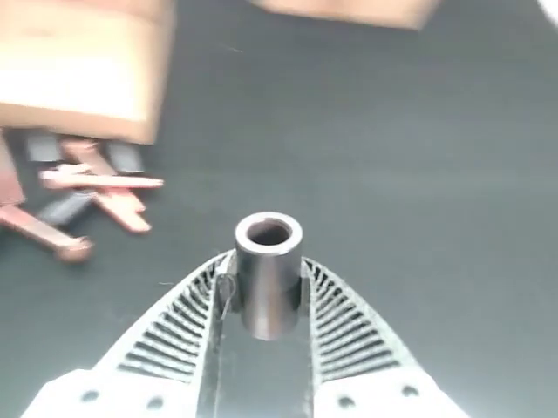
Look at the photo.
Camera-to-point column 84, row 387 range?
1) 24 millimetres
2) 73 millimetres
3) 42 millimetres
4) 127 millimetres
2)
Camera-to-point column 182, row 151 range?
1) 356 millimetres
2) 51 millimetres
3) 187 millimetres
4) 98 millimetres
1)
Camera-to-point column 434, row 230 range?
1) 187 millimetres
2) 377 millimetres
2)
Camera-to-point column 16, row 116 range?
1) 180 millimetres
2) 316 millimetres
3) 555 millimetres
2)
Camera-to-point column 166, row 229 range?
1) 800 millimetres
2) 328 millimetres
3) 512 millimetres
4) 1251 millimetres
2)
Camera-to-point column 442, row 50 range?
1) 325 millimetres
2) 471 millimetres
2)
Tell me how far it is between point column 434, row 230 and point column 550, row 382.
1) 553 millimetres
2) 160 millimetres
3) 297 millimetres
2)
